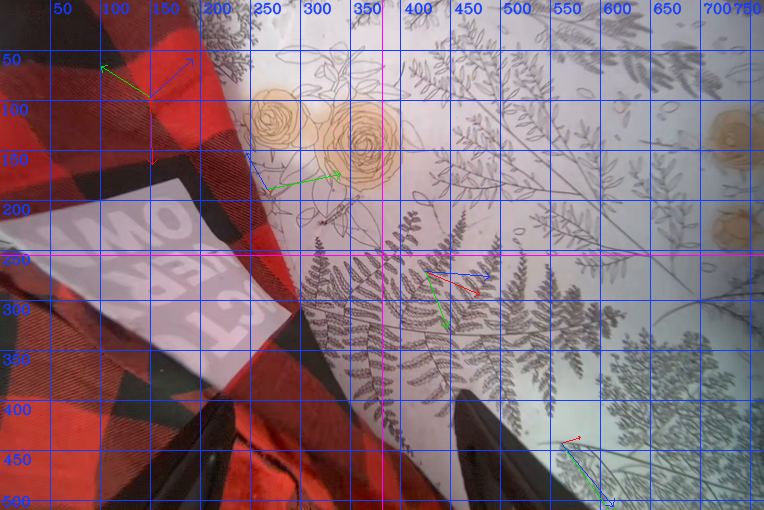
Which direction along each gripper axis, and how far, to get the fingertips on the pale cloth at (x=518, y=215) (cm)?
The move is 8.1 centimetres to the right, 3.8 centimetres up and 6.1 centimetres forward.
